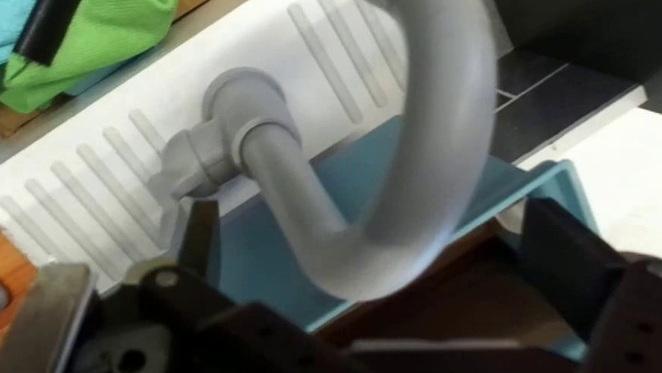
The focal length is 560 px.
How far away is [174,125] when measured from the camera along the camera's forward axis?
330 millimetres

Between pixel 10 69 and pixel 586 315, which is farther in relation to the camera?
pixel 10 69

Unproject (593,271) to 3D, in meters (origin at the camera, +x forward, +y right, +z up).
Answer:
(0.127, 0.056, -0.018)

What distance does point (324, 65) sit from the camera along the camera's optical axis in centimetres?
33.6

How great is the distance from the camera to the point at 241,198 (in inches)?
13.72

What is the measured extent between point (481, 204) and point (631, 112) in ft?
0.46

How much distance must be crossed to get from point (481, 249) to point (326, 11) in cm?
16.0

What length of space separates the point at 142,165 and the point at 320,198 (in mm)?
163

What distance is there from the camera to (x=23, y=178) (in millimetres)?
319

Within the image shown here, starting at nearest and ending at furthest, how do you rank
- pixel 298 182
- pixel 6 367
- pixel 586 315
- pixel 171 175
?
pixel 6 367, pixel 586 315, pixel 298 182, pixel 171 175

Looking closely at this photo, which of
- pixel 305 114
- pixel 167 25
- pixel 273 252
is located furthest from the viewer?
pixel 305 114

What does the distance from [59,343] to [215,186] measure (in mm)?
204

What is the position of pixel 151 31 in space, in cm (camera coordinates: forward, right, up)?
(31.3, -10.5, 9.0)

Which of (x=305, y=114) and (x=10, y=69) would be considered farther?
(x=305, y=114)

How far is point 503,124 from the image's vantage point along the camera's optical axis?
12.16 inches

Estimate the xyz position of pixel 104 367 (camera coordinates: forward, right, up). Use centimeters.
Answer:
(10.1, -4.1, -3.3)

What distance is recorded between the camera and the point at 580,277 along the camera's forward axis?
13.2cm

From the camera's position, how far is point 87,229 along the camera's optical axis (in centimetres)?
34.2

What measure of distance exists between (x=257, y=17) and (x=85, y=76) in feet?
0.42

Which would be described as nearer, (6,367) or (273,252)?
(6,367)

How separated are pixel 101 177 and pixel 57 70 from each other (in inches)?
2.68

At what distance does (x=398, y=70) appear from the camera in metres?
0.35

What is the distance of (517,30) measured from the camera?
1.130ft
